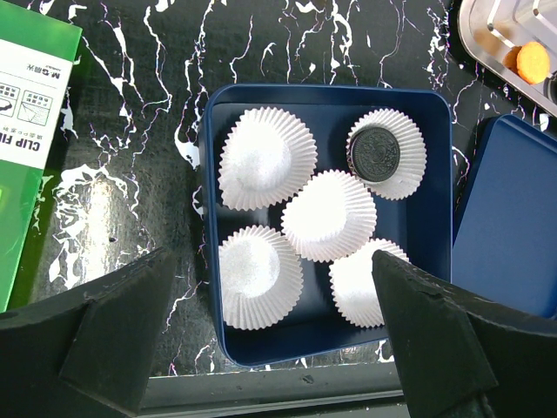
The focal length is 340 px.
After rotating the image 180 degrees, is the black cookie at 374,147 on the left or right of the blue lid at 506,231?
Right

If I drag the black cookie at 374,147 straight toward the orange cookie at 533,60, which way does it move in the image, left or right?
Right

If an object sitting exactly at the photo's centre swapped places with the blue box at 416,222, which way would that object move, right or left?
Right

